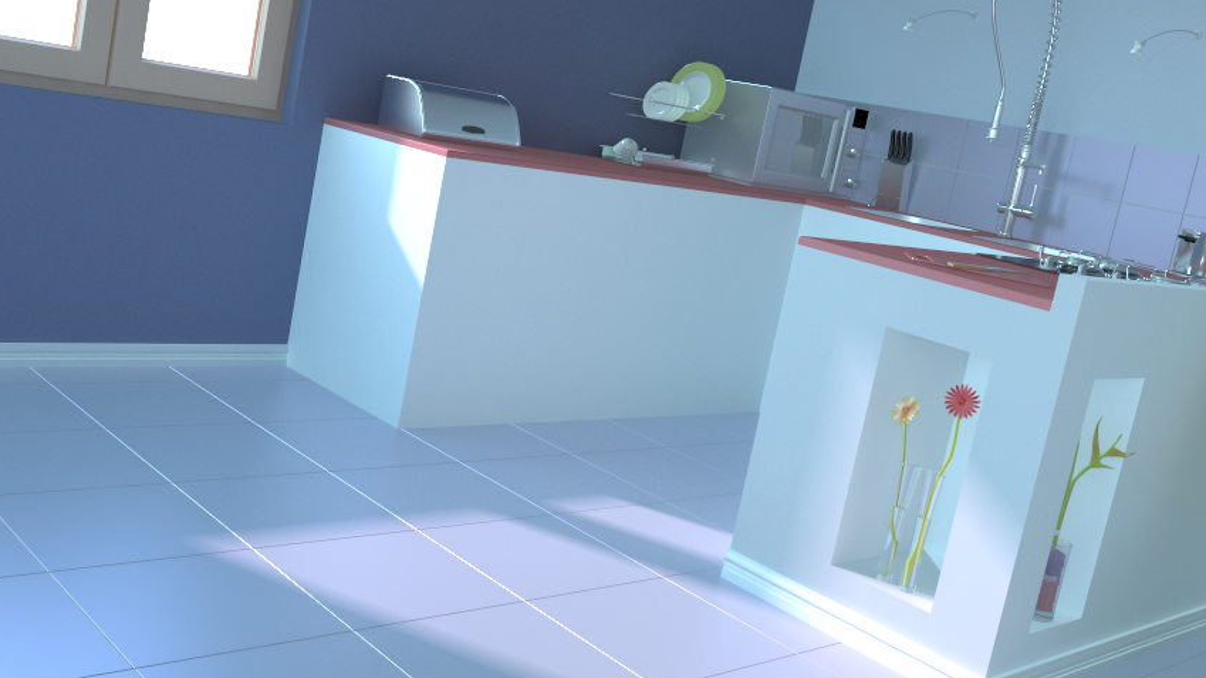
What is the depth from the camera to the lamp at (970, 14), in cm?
434.4
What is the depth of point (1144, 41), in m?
3.760
